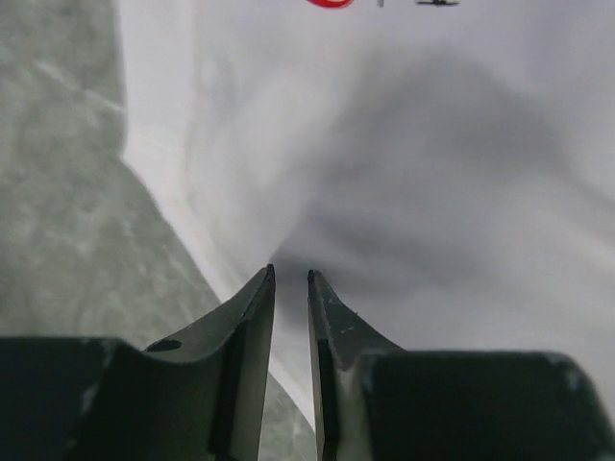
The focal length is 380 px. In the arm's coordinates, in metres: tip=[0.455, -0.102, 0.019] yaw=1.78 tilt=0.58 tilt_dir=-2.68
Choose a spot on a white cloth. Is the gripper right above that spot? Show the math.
White cloth: pixel (415, 153)
Spot straight below the gripper: (293, 272)
Gap right in the image ≈ 0.043 m
Gap up in the image ≈ 0.050 m
Image right, in the arm's axes = (cos(yaw), sin(yaw)) = (cos(1.78), sin(1.78)) = (-0.208, 0.978)
Image up, in the arm's axes = (-sin(yaw), cos(yaw)) = (-0.978, -0.208)
Move = gap right × image right + gap up × image up = 0.043 × (-0.208, 0.978) + 0.050 × (-0.978, -0.208) = (-0.058, 0.032) m
Goal = tip + move = (0.455, -0.102) + (-0.058, 0.032) = (0.397, -0.070) m
Length of the move = √((-0.058)² + 0.032²) = 0.066 m
Lined up (within 0.02 m)? 0.066 ≥ 0.02, so no
